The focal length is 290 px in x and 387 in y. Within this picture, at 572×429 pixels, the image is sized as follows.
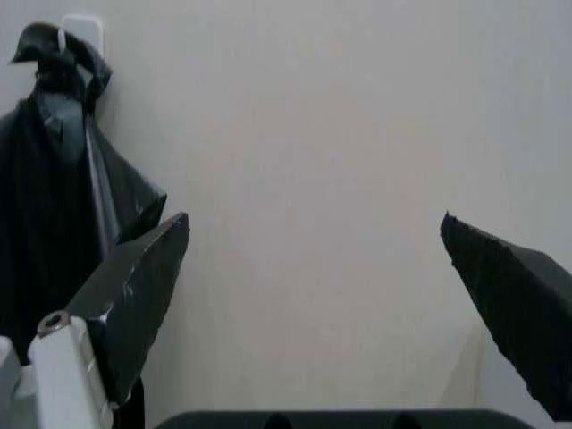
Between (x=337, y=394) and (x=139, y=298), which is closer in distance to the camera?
(x=139, y=298)

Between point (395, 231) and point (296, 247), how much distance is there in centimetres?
13.1

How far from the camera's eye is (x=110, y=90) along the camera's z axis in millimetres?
369

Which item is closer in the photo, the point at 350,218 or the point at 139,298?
the point at 139,298

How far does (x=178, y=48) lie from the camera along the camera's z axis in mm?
367

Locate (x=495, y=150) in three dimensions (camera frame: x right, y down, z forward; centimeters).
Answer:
(27.6, -6.4, 37.3)

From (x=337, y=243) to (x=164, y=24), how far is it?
0.305m

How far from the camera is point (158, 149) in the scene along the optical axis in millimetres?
373

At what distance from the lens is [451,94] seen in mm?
369

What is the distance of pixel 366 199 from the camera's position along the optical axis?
37.7 centimetres

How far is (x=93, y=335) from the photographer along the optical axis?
0.068 metres

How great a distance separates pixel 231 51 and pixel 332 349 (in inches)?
12.59

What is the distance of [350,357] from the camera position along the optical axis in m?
0.389

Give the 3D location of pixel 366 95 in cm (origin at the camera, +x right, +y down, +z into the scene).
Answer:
(10.7, -11.6, 36.9)

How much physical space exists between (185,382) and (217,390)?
0.044 metres

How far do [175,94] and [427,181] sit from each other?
33.6 cm

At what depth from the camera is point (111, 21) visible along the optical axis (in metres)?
0.366

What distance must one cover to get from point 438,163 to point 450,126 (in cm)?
3.8

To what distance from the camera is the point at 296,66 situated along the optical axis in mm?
368

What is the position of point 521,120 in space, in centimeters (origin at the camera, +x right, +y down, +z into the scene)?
(30.8, -9.3, 37.0)
